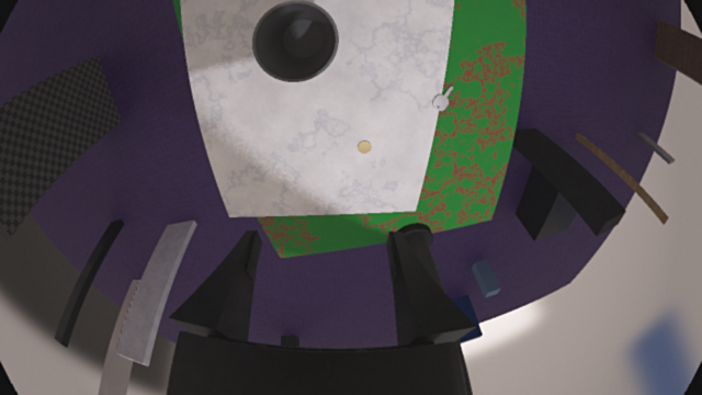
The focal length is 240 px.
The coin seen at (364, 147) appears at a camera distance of 358 millimetres.
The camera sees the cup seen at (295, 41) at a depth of 249 millimetres.
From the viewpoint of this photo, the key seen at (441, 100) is 315 millimetres away.
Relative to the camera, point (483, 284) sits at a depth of 1910 millimetres.
